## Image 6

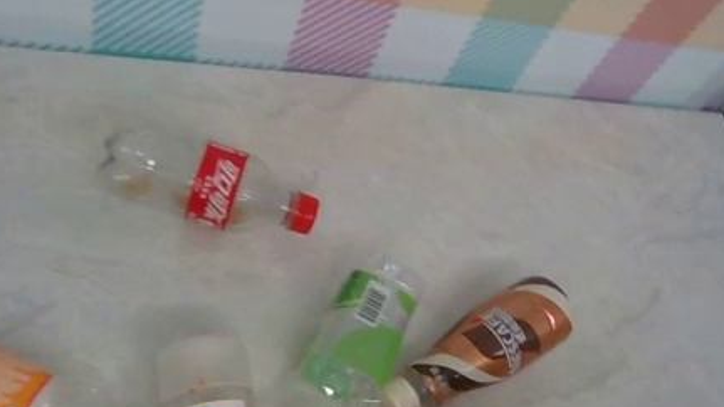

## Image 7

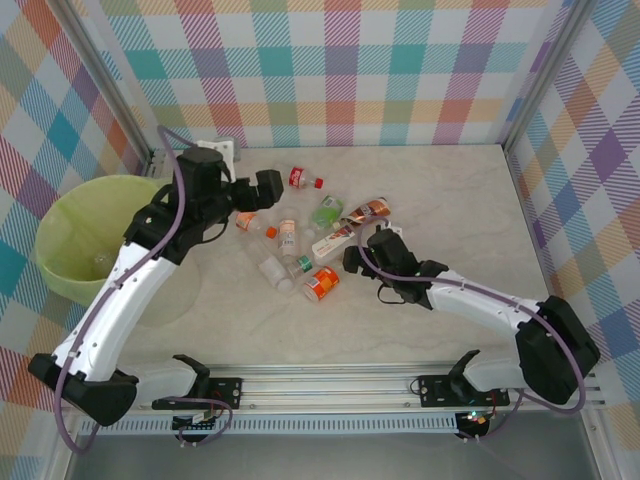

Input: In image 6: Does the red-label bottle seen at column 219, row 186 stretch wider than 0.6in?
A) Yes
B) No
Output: A)
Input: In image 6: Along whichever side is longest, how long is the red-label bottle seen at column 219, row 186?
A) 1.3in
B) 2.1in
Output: B)
